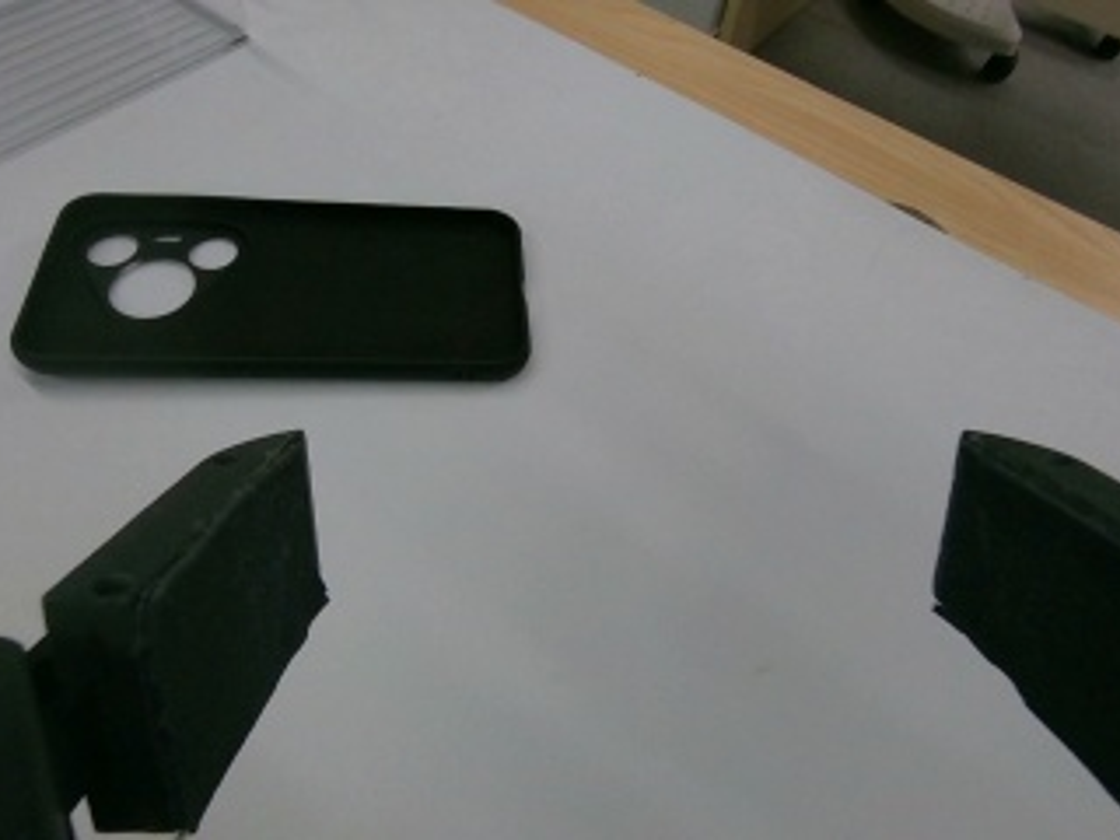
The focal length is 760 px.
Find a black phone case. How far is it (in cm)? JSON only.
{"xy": [365, 288], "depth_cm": 27.8}
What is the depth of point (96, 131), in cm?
31.4
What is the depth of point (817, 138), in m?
0.396
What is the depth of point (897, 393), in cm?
28.0
